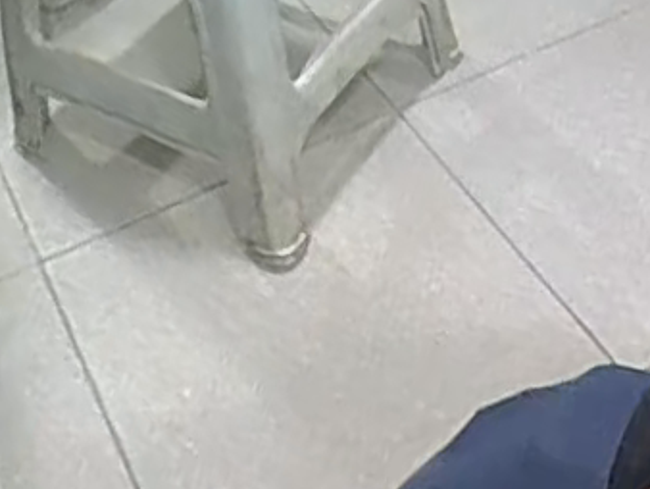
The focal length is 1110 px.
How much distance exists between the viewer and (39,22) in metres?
1.04

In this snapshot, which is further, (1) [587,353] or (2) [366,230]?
(2) [366,230]

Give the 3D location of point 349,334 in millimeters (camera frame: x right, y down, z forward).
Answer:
(22, 77, 987)

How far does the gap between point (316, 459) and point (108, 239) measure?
31.6 cm

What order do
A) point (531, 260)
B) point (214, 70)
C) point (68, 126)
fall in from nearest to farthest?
point (214, 70)
point (531, 260)
point (68, 126)

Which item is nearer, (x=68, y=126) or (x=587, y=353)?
(x=587, y=353)

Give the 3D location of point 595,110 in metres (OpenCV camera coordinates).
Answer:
(0.284, -0.140, 1.147)

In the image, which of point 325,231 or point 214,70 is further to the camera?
point 325,231

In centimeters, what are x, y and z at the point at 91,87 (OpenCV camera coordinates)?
(-21.6, -14.6, 103.4)

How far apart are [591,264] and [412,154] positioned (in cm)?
21.0

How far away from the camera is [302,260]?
1052mm

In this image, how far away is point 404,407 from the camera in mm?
942

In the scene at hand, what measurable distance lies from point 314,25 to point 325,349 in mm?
453

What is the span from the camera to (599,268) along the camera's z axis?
3.340 ft

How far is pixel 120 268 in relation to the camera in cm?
107.0

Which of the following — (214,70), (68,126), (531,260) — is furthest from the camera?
(68,126)

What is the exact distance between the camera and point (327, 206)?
42.59 inches

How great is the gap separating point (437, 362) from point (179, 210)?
0.31 meters

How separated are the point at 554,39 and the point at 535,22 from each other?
30 millimetres

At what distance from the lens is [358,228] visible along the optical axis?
1063mm

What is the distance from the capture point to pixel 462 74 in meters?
1.20

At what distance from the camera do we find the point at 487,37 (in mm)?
1224

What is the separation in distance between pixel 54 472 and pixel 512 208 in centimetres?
47.0
